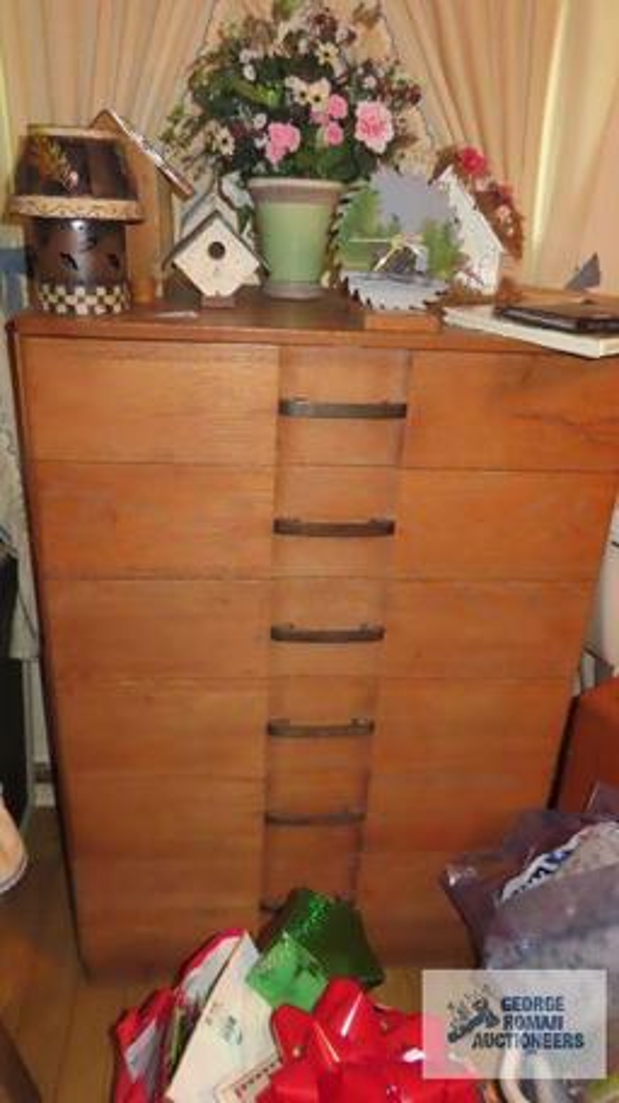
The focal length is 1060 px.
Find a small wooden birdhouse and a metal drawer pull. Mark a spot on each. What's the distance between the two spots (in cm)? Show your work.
Small wooden birdhouse: pixel (151, 204), depth ≈ 161.2 cm
Metal drawer pull: pixel (344, 409), depth ≈ 148.9 cm
Offset across the image ≈ 43.7 cm
Depth offset = 161.2 - 148.9 = 12.3 cm
Total distance = √(offset across the image² + depth offset²) = √(43.7² + 12.3²) = 45.4 cm
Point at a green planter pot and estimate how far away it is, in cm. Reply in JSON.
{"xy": [293, 231], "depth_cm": 163.9}
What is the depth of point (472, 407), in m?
1.513
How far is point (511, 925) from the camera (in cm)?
160.1
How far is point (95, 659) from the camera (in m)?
1.621
